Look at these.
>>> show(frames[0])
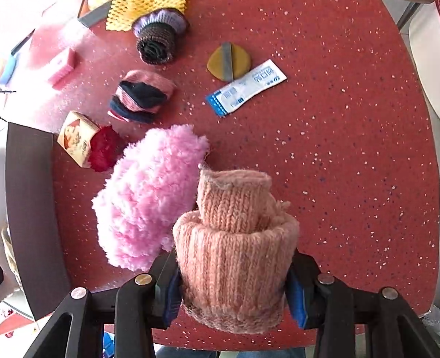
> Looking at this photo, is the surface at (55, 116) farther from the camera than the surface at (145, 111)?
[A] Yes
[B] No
[A]
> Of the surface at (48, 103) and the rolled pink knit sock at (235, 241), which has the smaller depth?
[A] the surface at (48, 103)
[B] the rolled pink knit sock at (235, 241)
[B]
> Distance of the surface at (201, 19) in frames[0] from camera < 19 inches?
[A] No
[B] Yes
[B]
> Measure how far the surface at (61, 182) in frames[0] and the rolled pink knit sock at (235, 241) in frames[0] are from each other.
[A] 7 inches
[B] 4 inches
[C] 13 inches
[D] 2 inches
[C]
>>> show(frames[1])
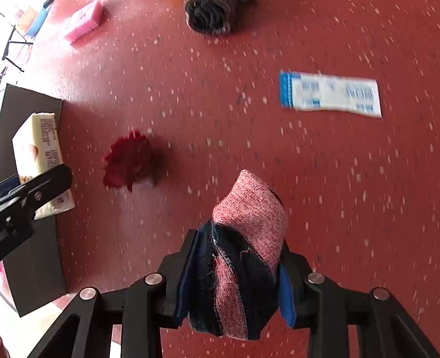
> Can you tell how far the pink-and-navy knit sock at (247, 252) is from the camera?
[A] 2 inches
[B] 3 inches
[B]
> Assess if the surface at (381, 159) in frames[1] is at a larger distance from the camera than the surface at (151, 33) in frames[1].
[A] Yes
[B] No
[B]
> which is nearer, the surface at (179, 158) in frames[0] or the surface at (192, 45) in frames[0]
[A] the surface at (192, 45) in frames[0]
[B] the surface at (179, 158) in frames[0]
[B]
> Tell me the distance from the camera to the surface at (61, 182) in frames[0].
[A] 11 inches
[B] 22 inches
[A]
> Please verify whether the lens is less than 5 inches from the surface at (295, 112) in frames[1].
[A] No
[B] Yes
[A]
